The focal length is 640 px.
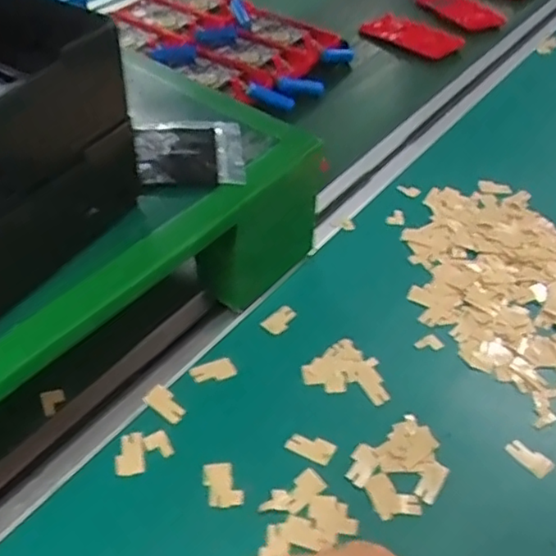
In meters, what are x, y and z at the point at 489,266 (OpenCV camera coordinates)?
(0.169, -0.009, 0.513)

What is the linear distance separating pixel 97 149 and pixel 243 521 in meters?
0.22

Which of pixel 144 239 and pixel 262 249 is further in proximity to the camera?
pixel 262 249

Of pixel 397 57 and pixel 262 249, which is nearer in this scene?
pixel 262 249

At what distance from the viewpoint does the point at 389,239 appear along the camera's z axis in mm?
536

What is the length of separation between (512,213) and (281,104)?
0.839ft

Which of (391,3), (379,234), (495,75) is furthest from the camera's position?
(391,3)

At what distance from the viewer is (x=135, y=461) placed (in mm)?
388

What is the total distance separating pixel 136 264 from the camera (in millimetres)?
363

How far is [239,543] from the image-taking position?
1.183 feet

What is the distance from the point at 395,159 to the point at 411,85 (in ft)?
0.77

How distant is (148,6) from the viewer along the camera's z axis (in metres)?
0.79

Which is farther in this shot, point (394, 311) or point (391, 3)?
point (391, 3)

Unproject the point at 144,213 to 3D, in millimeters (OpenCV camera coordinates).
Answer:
(-79, -38, 384)

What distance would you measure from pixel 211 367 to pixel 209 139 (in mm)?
155

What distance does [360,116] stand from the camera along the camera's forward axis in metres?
0.89

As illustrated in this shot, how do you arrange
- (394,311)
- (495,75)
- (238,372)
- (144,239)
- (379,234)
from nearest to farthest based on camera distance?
(144,239) → (238,372) → (394,311) → (379,234) → (495,75)

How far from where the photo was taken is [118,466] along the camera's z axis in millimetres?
386

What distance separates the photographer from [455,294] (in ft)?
1.61

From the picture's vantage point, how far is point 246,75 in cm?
67.9

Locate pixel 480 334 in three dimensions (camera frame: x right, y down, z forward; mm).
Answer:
(148, 42, 468)

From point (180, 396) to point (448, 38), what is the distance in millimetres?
607

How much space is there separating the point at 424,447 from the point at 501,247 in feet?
0.66
